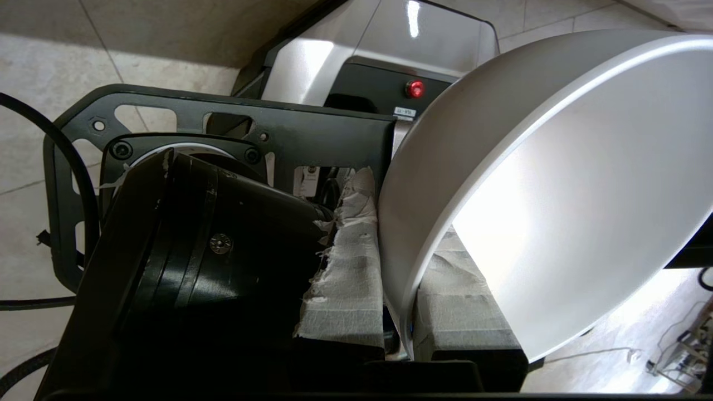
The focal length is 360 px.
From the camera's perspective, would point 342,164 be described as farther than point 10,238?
No

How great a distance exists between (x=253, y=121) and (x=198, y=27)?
49.6cm

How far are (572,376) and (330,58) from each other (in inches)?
111.59

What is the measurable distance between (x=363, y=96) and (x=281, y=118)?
0.33m

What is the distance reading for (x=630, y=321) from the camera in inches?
98.60

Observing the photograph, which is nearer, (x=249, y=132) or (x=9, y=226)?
(x=249, y=132)

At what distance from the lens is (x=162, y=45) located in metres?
0.63

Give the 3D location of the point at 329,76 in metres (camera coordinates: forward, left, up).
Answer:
(0.523, 0.040, 0.186)

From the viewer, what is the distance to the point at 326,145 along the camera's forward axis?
0.936ft

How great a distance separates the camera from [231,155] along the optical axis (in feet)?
0.81

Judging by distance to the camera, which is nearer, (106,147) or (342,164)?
(106,147)

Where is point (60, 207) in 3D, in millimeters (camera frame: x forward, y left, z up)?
(218, 180, -2)

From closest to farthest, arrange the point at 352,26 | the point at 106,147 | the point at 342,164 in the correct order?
the point at 106,147, the point at 342,164, the point at 352,26

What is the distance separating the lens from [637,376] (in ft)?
10.11

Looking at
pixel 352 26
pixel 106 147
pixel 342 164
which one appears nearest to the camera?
pixel 106 147

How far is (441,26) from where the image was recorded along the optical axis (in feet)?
1.82

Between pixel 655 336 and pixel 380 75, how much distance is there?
136.60 inches

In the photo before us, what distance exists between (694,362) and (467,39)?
14.629 feet

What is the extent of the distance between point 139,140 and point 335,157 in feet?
0.45

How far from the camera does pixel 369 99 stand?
1.884ft

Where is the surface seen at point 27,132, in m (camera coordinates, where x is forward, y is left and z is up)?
(0.601, 0.554, 0.120)

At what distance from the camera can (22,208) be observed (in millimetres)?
641

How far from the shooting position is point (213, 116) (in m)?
0.26
